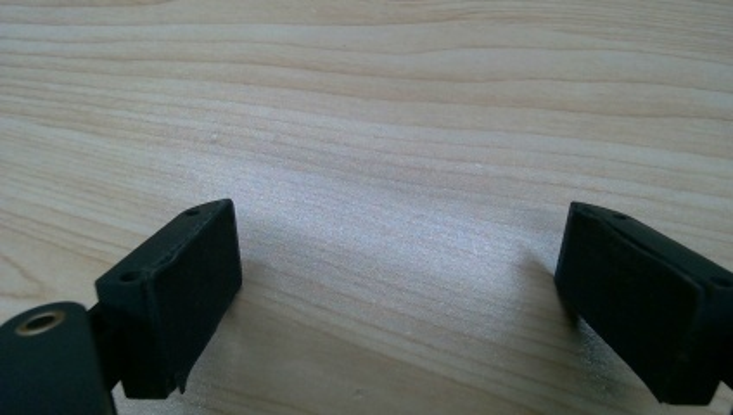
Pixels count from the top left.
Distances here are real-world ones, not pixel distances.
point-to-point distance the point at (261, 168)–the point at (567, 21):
13 centimeters.
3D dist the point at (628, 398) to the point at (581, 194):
6 centimeters.
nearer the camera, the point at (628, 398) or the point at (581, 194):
The point at (628, 398).
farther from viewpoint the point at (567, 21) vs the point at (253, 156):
The point at (567, 21).
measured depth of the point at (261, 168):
12 centimeters.
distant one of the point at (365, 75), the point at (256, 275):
The point at (365, 75).
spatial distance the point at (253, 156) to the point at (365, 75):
5 centimeters.
